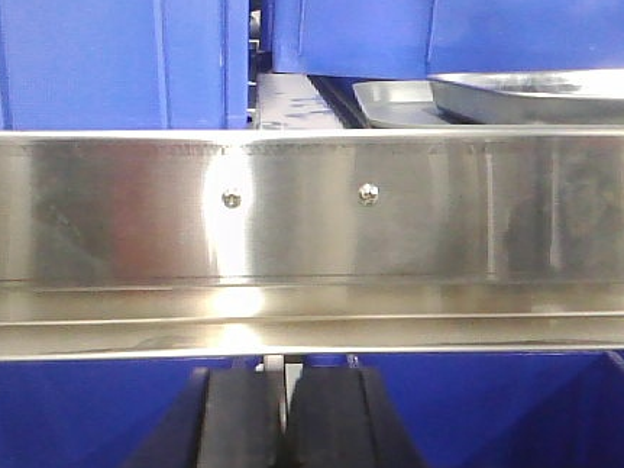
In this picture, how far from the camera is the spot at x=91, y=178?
Approx. 28.8 cm.
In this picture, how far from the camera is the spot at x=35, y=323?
Approx. 30.1 cm.
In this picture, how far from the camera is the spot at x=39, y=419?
Approx. 85.2 cm.
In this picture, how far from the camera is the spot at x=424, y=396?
Approx. 89.4 cm.
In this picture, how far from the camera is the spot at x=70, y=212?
Approx. 29.1 cm.
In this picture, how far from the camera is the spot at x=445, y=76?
Approx. 50.6 cm.
